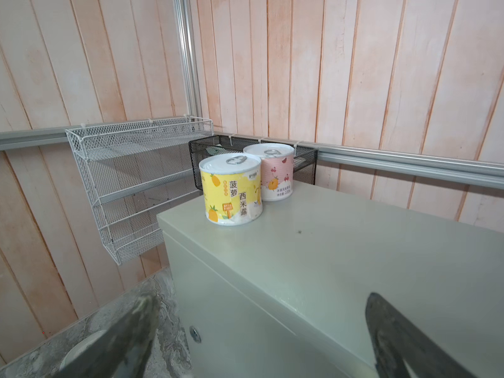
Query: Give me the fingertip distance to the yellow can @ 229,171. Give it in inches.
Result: 5.9 in
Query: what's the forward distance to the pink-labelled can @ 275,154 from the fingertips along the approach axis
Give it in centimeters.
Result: 21.6 cm
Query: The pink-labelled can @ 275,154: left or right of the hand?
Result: Right
